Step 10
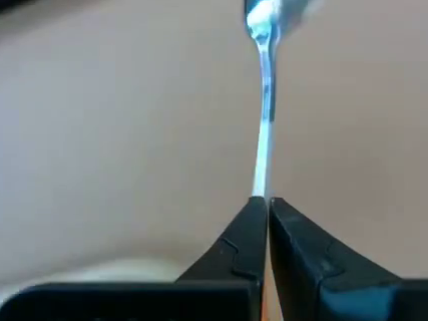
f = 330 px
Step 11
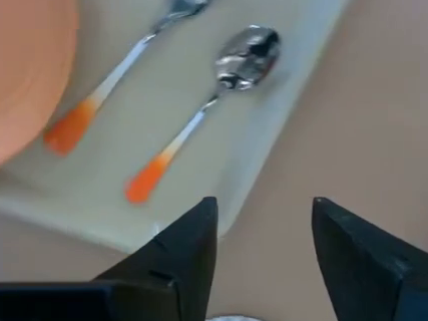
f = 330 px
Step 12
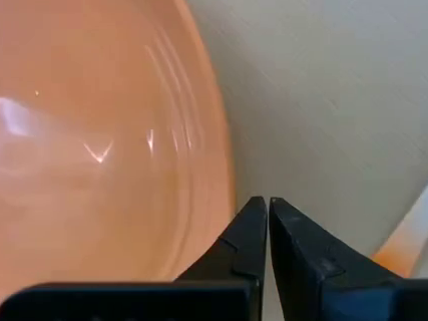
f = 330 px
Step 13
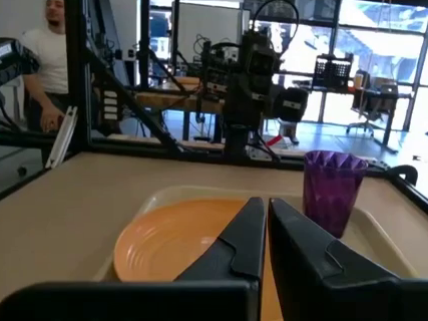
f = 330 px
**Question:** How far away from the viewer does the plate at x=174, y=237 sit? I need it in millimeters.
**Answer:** 384 millimetres.

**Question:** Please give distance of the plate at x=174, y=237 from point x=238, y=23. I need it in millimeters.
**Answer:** roughly 2359 millimetres

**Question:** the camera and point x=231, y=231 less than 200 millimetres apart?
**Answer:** Yep

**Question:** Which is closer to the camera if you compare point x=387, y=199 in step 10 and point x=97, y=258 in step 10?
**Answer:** Pretty sure it's point x=387, y=199 in step 10.

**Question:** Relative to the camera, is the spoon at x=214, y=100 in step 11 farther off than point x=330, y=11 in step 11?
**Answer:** Yep

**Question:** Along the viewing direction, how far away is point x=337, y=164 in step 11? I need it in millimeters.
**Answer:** It's roughly 278 millimetres from the lens.

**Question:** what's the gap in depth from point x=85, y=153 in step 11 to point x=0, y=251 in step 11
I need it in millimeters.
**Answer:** Close to 43 millimetres.

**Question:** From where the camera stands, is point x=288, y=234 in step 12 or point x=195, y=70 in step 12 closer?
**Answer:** It looks like point x=288, y=234 in step 12 is nearer.

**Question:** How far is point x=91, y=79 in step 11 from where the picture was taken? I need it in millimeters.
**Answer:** It's roughly 249 millimetres from the lens.

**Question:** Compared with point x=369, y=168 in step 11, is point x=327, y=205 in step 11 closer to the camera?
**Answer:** Yep

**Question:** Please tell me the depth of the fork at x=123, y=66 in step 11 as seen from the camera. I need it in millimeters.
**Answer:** Its depth is about 243 millimetres.

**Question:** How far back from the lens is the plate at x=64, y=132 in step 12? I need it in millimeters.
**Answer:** Estimated at 146 millimetres.

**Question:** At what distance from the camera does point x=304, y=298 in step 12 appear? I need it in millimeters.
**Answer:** Close to 68 millimetres.

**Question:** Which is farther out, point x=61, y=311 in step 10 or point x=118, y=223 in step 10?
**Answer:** My answer is point x=118, y=223 in step 10.

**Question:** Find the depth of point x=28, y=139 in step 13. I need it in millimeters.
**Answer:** Point x=28, y=139 in step 13 sits about 670 millimetres away.

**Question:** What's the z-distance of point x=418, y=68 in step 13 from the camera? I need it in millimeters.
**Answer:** I'd say 3075 millimetres.

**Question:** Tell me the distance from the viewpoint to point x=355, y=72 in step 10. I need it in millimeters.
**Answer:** Its depth is about 184 millimetres.

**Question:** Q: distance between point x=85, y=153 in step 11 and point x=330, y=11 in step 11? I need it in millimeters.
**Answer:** approx 220 millimetres

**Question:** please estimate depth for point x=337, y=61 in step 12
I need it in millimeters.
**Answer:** 118 millimetres or so.

